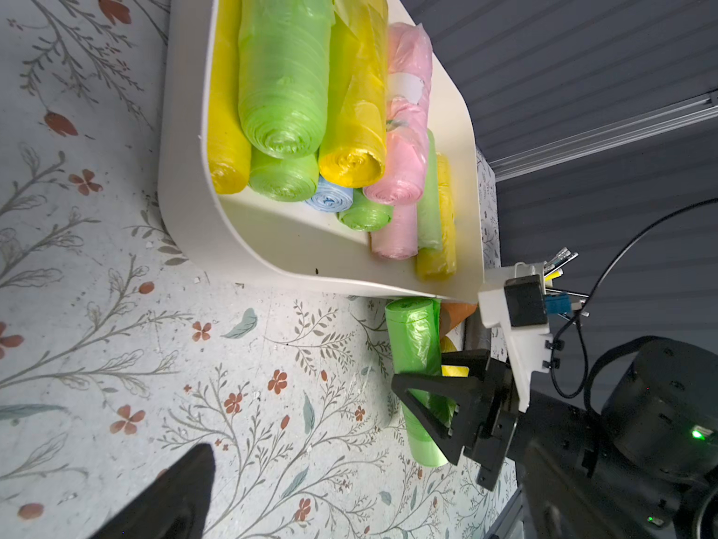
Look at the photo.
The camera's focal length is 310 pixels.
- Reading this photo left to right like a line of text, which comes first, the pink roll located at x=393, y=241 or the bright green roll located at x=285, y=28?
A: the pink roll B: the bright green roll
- B
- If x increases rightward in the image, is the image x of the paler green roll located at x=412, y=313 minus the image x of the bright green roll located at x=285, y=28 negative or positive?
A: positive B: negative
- A
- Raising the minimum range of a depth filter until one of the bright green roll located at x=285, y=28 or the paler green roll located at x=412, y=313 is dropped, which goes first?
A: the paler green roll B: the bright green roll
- B
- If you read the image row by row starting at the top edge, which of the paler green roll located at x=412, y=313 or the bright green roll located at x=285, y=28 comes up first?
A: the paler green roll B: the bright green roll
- B
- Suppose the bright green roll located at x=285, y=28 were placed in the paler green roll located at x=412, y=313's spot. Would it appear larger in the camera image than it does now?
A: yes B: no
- B
